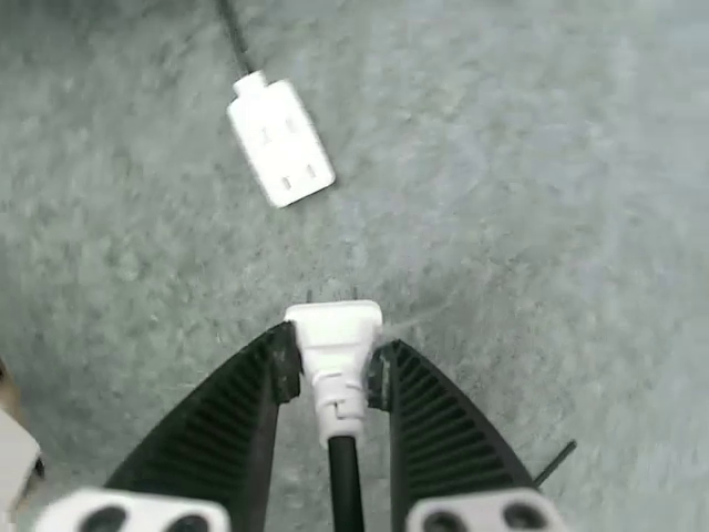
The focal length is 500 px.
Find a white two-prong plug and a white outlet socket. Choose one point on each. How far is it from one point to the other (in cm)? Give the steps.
White two-prong plug: pixel (334, 321), depth ≈ 12.9 cm
White outlet socket: pixel (279, 156), depth ≈ 21.7 cm
Gap in the image plane ≈ 6.8 cm
Depth gap = 21.7 - 12.9 = 8.8 cm
Distance = √(gap in the image plane² + depth gap²) = √(6.8² + 8.8²) = 11.1 cm
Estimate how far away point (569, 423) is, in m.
0.338
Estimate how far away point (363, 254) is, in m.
0.263
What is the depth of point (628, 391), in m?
0.345
